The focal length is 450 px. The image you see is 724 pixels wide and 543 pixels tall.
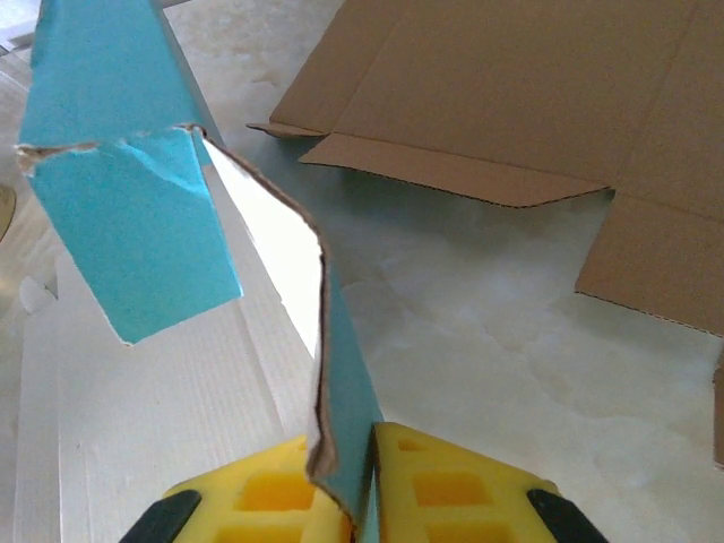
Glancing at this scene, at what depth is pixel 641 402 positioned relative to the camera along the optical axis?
14.8cm

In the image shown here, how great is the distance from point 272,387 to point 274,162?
136mm

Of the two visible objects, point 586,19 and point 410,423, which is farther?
point 586,19

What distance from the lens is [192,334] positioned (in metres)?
0.242

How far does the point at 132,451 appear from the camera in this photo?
8.96 inches

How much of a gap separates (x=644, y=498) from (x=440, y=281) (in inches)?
4.09

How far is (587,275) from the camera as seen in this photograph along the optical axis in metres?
0.151

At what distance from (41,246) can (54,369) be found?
4.63 inches

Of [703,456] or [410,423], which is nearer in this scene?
[703,456]

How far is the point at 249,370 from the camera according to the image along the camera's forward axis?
218 mm

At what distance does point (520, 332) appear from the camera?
0.173m

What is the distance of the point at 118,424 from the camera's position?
0.783 feet

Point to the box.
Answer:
(126, 249)

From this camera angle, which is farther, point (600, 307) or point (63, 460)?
point (63, 460)

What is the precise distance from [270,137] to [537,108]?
0.158 meters

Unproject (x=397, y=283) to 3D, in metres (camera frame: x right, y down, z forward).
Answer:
(0.016, 0.003, 0.203)

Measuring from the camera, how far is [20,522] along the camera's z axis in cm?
24.0

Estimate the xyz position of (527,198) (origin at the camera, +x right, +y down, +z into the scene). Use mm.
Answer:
(60, -28, 161)
